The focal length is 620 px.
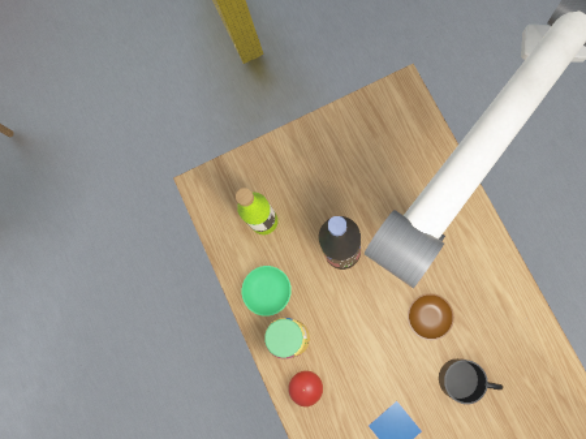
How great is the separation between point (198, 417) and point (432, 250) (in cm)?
156.5

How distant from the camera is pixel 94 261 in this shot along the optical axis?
2.276 m

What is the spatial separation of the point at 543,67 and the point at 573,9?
0.124 metres

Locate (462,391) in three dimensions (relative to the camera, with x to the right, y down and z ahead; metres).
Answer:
(0.334, 0.338, 1.211)

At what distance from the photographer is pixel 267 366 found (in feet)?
4.151

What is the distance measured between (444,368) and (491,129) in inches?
20.71

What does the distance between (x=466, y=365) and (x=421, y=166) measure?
419 millimetres

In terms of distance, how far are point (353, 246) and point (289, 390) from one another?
32.3 centimetres

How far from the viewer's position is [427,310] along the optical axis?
4.093ft

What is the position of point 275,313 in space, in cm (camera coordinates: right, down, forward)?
(-3.5, 19.0, 126.2)

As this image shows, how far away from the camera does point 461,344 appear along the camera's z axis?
1232 mm

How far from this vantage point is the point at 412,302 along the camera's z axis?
1.235 m

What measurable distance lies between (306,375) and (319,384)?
3.1cm

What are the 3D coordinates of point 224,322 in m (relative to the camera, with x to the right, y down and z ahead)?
(-0.236, 0.358, 2.183)

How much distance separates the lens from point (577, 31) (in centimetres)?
92.0

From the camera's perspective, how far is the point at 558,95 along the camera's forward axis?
7.245 feet

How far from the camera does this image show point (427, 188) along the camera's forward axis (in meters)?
0.839

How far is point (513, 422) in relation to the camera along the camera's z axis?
3.915 feet
